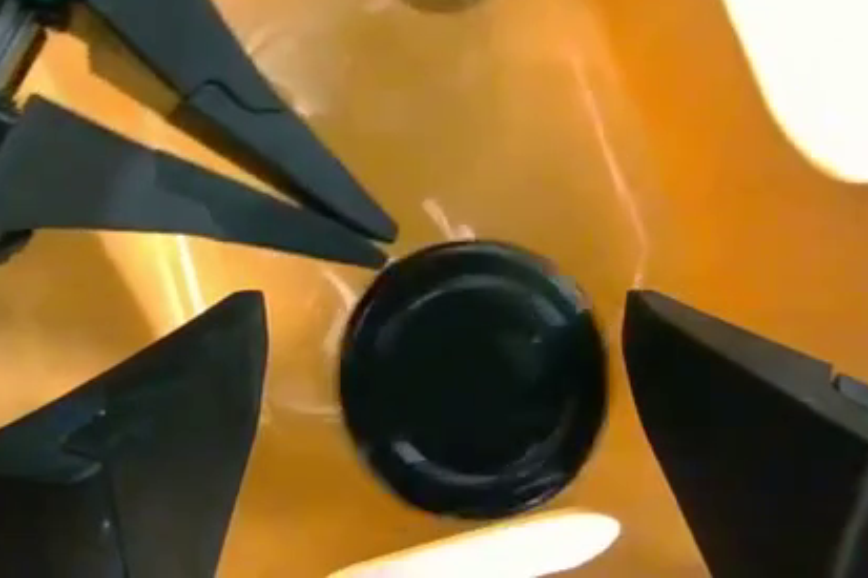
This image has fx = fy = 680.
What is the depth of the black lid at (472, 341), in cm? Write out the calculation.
Physical span ≈ 4.6 cm
Edges: (472, 240), (472, 518)
Span in pixels = 518 - 240 = 278 px
Distance from the camera = focal length · physical span / span in pixels = 680 · 4.6 / 278 = 11.3 cm
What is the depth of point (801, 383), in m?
0.072
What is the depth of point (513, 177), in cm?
22.3
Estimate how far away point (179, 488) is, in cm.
7.3
